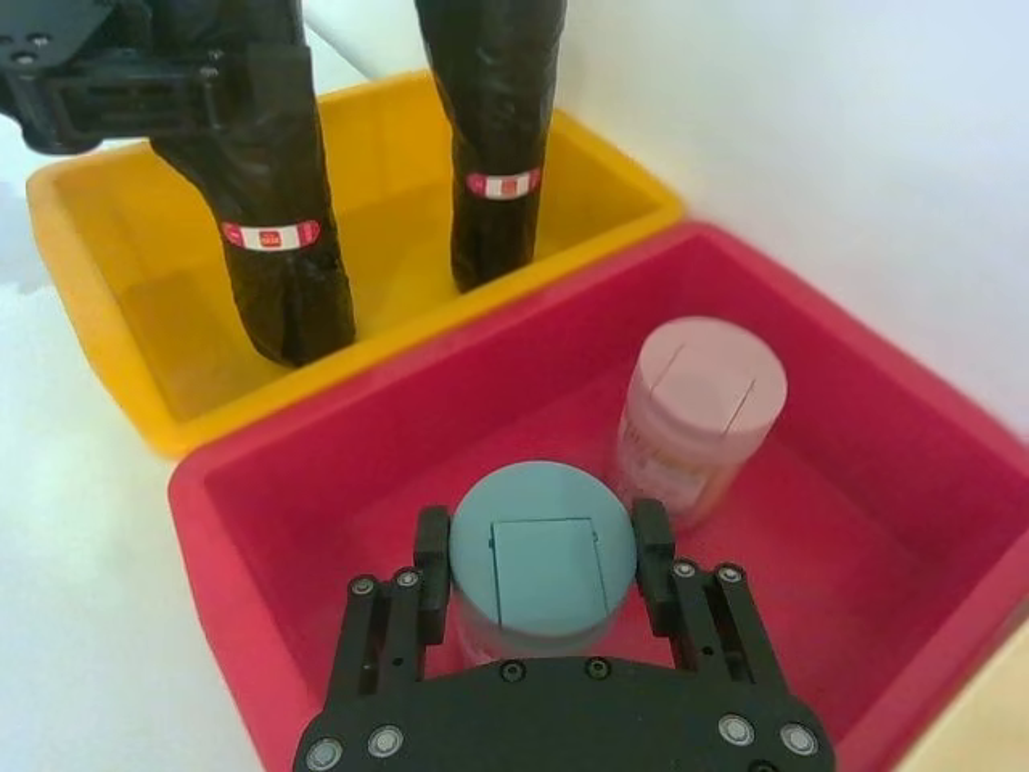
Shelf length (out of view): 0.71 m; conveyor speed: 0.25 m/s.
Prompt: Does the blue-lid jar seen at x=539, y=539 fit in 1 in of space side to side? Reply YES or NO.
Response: NO

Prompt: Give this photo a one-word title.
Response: Sorting

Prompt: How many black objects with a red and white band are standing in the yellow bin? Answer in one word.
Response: Two

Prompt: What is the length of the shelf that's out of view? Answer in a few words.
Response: 0.71 m

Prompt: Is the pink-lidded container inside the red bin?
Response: Yes, the pink-lidded container is inside the red bin.

